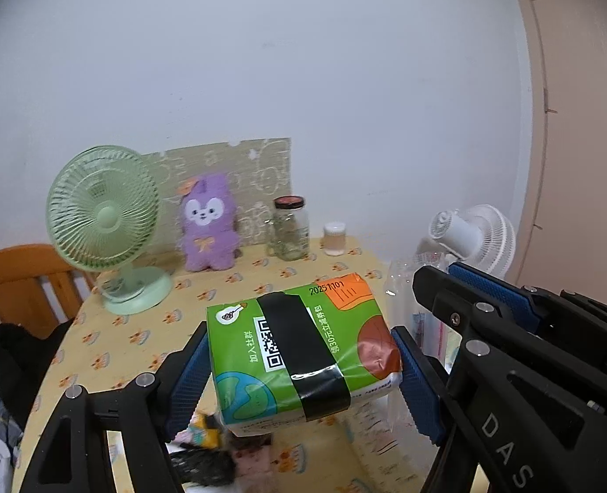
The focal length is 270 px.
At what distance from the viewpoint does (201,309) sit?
473 mm

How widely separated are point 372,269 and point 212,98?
55.0cm

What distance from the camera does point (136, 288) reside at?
1.591ft

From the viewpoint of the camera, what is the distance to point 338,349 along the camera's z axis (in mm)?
94

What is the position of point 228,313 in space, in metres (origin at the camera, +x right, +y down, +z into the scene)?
(-0.030, 0.027, 0.104)

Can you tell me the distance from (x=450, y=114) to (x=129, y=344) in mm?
1036

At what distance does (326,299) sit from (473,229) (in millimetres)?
765

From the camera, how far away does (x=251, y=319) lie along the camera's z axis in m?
0.103

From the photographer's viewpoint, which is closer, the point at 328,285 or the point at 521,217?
the point at 328,285

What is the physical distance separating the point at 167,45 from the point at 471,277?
2.397ft

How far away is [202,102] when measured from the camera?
0.546 meters

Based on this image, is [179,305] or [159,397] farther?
[179,305]

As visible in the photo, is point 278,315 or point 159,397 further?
point 278,315

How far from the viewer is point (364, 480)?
0.644 ft

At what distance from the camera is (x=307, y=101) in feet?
2.001

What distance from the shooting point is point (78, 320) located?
1.343 ft

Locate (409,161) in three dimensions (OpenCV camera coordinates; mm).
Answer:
(320, -257, 745)
